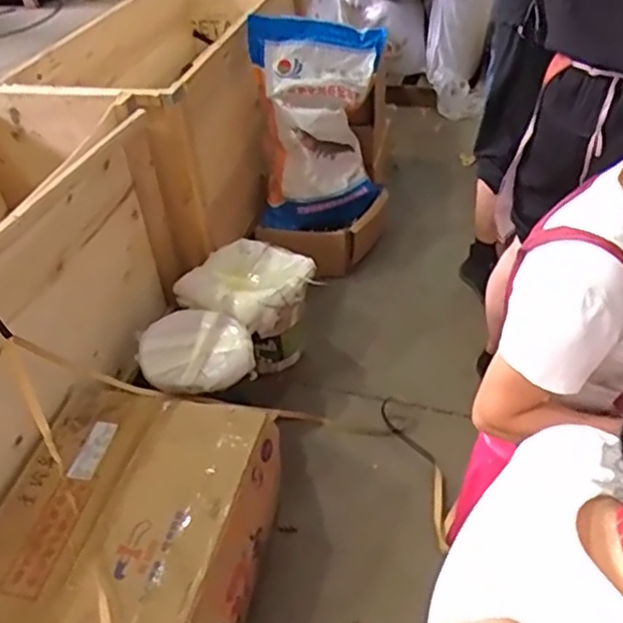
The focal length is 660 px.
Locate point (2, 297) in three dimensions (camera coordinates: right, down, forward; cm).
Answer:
(-55.5, -2.5, 119.2)

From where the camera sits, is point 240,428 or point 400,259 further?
point 400,259

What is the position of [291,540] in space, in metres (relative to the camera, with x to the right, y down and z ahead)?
(-0.046, 0.521, 1.506)

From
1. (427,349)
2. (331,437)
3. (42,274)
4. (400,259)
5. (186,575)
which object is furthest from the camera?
(400,259)

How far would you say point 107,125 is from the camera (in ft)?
5.196

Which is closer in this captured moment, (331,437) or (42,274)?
(42,274)

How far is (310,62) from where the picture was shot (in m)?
2.169

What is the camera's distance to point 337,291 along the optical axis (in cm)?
220.3

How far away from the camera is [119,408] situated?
4.785 feet

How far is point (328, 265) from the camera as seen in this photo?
2.263 m

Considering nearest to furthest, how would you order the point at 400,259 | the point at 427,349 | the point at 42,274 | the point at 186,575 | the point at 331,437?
the point at 186,575
the point at 42,274
the point at 331,437
the point at 427,349
the point at 400,259

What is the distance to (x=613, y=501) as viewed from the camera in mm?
523

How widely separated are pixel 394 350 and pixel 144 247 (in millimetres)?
788

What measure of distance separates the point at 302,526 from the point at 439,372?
2.119ft

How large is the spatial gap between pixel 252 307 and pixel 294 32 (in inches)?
41.86

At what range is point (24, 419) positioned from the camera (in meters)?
1.362

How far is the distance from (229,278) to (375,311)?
536 millimetres

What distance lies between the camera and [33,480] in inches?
52.06

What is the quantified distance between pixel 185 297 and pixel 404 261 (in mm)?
887

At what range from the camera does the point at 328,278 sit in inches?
87.75

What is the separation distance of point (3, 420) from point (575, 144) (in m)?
1.229

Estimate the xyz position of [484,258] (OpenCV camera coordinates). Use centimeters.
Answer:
(56.6, -17.5, 217.2)

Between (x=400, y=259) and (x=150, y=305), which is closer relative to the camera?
(x=150, y=305)
